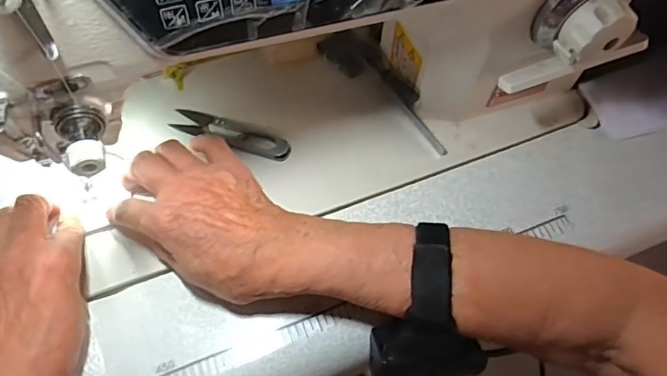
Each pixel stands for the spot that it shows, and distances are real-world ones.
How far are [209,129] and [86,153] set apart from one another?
0.160 m

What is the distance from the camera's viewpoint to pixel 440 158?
397 mm

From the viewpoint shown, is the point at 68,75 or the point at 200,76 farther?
the point at 200,76

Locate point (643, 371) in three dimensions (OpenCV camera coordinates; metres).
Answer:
(0.162, 0.096, 0.261)

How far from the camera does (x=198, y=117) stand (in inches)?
15.97

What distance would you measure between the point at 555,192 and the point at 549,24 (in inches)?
5.06

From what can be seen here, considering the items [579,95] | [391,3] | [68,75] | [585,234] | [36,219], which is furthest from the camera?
[579,95]

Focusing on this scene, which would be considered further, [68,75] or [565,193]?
[565,193]

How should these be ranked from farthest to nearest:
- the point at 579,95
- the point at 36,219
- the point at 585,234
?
the point at 579,95
the point at 585,234
the point at 36,219

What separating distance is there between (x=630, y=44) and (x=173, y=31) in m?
0.324

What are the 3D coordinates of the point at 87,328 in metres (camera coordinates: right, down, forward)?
(-0.157, 0.089, 0.319)

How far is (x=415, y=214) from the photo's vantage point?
0.371 meters

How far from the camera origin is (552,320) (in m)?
0.278

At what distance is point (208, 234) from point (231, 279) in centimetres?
3.1

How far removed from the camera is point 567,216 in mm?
372

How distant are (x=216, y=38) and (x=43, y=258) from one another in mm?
161

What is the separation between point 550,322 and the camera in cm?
27.8

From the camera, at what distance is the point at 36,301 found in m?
0.277

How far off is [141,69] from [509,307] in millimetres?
234

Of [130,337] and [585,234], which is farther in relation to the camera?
[585,234]

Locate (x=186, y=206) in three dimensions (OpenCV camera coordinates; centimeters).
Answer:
(-9.1, 1.2, 30.9)

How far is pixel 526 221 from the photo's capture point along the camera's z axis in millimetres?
371

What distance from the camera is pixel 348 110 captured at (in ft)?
1.335
